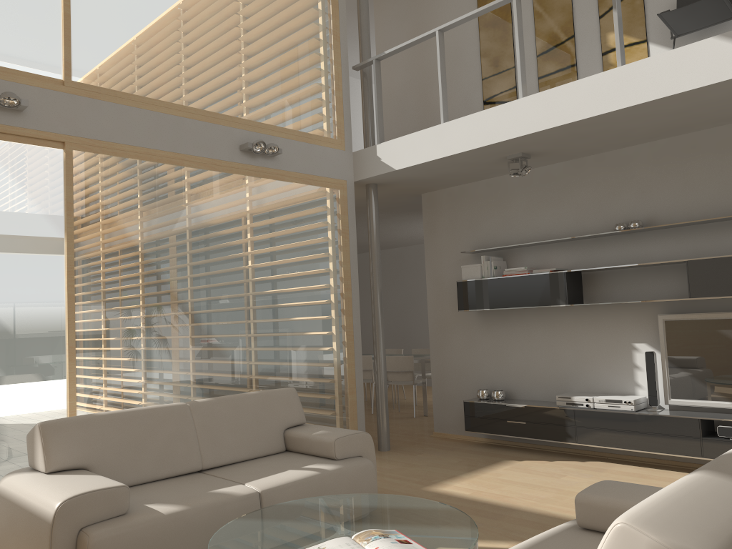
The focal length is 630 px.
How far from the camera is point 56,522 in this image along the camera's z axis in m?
2.86

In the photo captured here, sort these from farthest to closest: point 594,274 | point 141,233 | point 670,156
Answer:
point 594,274
point 670,156
point 141,233

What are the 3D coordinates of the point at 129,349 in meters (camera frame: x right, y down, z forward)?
(-1.73, 0.54, 4.62)

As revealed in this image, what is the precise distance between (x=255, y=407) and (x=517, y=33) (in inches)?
140

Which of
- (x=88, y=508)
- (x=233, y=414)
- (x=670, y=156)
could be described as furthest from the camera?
(x=670, y=156)

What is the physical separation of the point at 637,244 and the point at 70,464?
15.1 feet

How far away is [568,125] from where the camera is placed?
4.77m

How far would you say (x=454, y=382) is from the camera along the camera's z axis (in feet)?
22.3

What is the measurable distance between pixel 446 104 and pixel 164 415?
3.57 m

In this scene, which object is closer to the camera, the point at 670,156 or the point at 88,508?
the point at 88,508

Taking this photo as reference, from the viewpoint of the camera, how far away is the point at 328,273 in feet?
19.8

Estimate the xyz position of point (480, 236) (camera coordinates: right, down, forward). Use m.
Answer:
(1.19, -0.40, 6.60)

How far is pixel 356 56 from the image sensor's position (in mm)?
9853

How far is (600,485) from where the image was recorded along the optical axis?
266cm

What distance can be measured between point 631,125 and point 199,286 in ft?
11.8

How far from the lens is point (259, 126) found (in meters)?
5.61

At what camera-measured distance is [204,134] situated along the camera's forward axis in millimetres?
5208

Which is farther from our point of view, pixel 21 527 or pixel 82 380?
pixel 82 380

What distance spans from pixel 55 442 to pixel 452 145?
378 cm

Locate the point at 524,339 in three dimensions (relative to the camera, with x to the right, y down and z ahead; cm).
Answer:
(155, 63, 620)

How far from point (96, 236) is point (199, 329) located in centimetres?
105

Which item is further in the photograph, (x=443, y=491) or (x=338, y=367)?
(x=338, y=367)

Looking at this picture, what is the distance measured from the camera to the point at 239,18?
5.55 m
